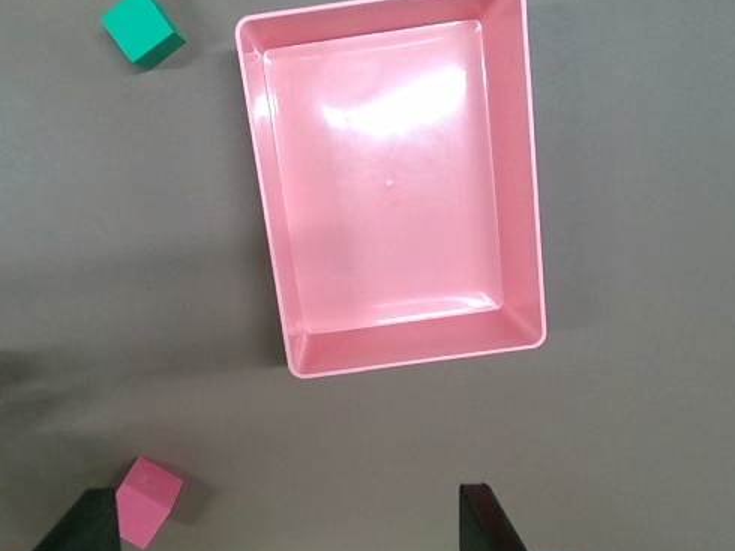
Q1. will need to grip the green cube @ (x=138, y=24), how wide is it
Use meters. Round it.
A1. 0.05

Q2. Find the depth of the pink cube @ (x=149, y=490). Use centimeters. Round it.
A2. 64

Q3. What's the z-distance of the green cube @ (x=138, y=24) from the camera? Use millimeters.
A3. 527

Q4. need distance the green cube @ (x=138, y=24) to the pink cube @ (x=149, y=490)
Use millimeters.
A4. 478

